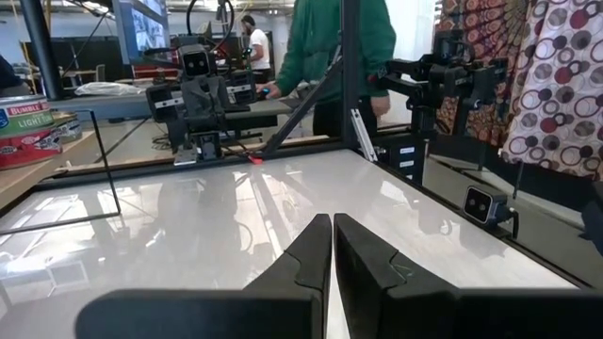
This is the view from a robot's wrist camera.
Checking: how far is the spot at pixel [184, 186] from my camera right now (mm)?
About 628 mm.
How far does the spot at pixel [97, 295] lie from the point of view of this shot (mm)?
About 345 mm.
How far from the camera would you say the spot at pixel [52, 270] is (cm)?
About 38.9 cm.
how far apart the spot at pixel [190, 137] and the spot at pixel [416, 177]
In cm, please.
About 63.5 cm.
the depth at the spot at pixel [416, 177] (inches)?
About 35.5 in.
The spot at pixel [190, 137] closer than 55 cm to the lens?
Nope.
